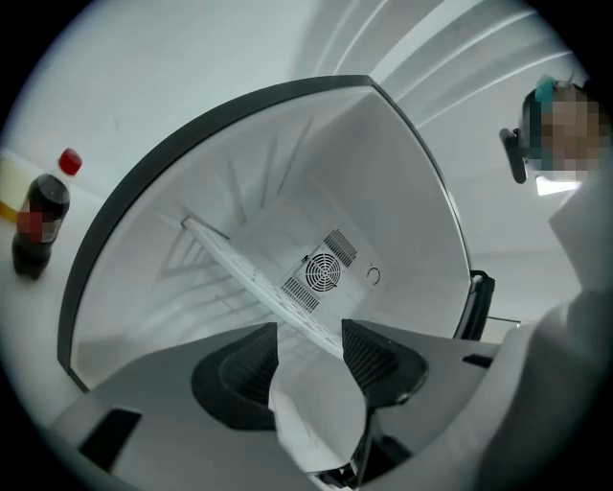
In three-dimensional space, how far apart are the point at column 354, row 300 and the point at column 286, row 381? In millimeters, please. Reply in plain English. The real-world distance between the point at column 354, row 300 and the point at column 286, row 381 is approximately 249mm.
In three-dimensional space, how far apart are the point at column 425, row 237 and the point at column 306, row 232? In millimeters, please. Reply in plain English. The real-world distance between the point at column 425, row 237 and the point at column 306, row 232 is approximately 228mm.
In three-dimensional space, how far apart are the point at column 405, row 194 and the point at column 245, row 227? In millimeters, please. Reply in plain English. The real-world distance between the point at column 405, row 194 and the point at column 245, row 227 is approximately 273mm.
